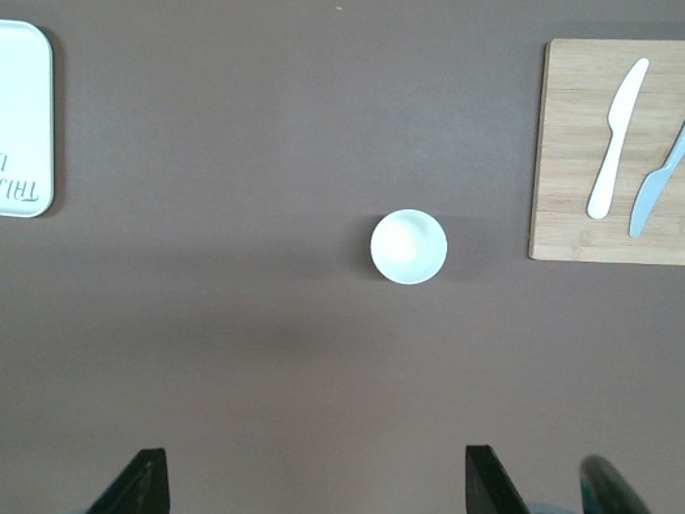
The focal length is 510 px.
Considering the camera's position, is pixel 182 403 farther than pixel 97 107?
Yes

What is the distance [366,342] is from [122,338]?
0.997 ft

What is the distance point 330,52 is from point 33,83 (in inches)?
13.60

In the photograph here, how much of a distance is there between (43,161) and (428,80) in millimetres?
458

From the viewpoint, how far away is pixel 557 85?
0.55 metres

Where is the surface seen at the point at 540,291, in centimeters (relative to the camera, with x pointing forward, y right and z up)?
(59.1, 23.3, -4.0)

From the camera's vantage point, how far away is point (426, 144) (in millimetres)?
577

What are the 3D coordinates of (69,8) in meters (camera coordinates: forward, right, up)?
(0.579, -0.309, 0.281)

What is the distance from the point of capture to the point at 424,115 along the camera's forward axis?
573 millimetres

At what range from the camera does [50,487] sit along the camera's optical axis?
26.06 inches

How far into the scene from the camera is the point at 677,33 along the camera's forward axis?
0.54 metres

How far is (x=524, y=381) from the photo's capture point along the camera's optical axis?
606mm

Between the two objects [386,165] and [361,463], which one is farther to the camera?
[361,463]

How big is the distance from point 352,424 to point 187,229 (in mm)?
312

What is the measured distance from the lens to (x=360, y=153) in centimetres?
58.3

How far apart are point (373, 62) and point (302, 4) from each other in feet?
0.33

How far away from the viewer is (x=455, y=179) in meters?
0.58

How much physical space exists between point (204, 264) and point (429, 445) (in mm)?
355

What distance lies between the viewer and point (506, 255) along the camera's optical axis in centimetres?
58.8

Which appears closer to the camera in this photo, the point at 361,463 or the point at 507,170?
the point at 507,170

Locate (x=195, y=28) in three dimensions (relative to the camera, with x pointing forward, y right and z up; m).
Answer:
(0.574, -0.165, 0.257)
